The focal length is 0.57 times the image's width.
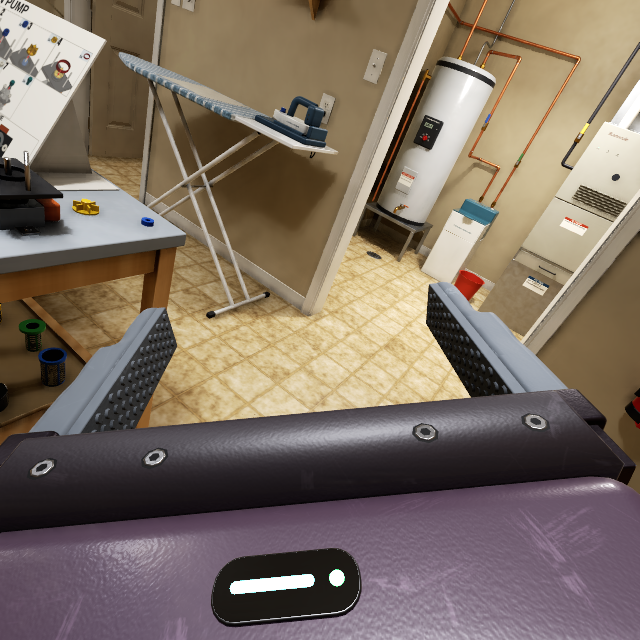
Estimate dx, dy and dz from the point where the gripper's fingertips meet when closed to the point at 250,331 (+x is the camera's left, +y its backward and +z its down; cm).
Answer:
(33.3, -168.3, 5.9)

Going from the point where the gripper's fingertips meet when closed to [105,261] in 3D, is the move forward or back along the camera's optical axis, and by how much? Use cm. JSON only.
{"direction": "forward", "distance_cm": 49.5}

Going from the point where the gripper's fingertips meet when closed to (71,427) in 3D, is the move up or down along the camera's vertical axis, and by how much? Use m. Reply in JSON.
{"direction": "down", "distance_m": 0.030}

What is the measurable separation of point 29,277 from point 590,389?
5.986 ft

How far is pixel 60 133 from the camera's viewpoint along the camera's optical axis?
735mm

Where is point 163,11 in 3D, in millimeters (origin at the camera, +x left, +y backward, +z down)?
(864, -2074, -1704)

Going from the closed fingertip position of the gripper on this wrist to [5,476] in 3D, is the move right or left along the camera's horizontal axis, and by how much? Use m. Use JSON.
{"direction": "left", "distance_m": 0.048}

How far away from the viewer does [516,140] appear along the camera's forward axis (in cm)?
327.4

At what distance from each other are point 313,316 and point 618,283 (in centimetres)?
138.6

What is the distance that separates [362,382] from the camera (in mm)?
1819

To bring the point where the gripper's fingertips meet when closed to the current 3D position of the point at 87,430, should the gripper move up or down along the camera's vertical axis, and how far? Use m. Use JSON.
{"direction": "down", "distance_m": 0.031}

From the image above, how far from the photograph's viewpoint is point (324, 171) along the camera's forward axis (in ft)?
6.065

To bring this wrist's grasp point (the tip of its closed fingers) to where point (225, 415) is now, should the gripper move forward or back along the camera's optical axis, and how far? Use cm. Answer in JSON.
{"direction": "forward", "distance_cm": 121.4}

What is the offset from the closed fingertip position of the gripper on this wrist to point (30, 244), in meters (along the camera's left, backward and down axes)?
(0.413, -0.384, -0.108)

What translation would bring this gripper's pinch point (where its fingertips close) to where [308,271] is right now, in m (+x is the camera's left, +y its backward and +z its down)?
(0.055, -1.906, -0.265)

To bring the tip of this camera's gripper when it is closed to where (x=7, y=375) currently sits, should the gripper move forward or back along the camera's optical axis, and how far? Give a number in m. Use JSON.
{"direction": "forward", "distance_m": 0.799}

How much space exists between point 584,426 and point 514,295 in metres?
3.285

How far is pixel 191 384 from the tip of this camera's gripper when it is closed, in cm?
139.1

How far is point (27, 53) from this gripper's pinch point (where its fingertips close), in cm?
90.1

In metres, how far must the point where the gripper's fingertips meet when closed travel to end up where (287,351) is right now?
1.667
